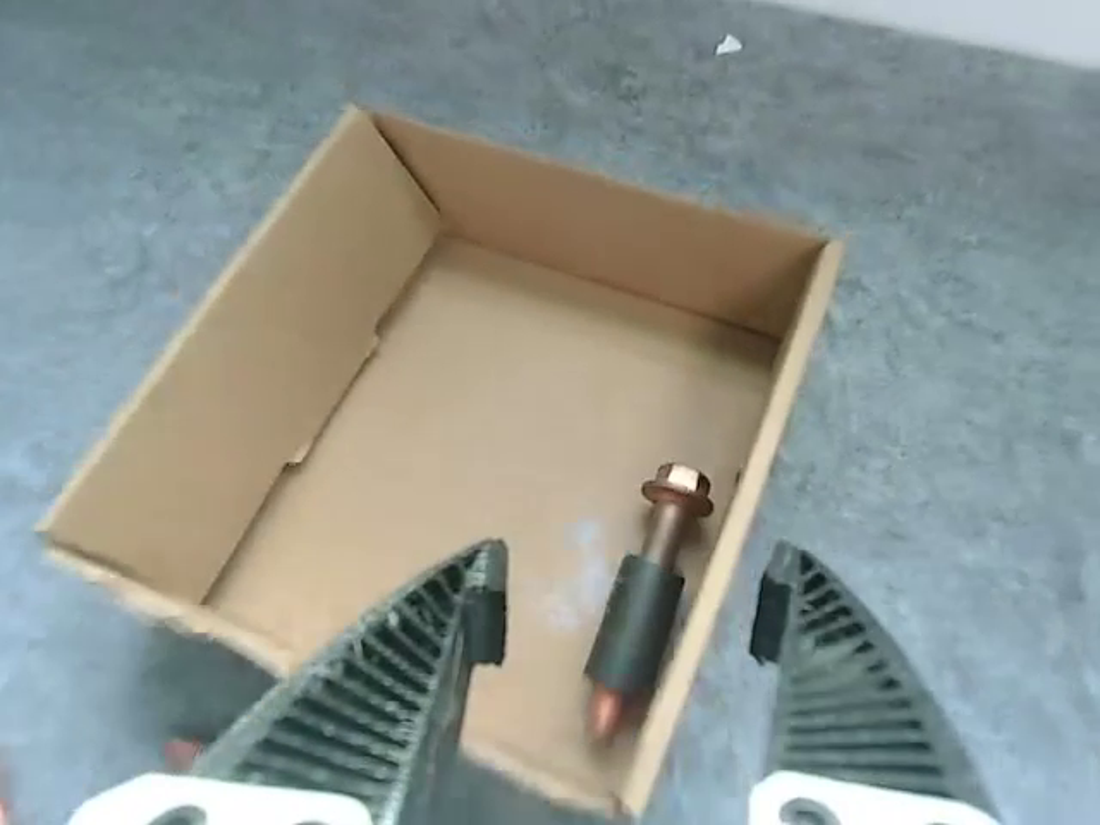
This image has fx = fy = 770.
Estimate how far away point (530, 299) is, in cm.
26.1
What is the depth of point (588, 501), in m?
0.229
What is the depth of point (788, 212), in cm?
27.3
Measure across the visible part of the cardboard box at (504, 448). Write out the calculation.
Physical span: about 15.2 cm
Opposite edges: (184, 328), (745, 539)
Span in the image = sqrt((745 - 184)^2 + (539 - 328)^2) = 599 px
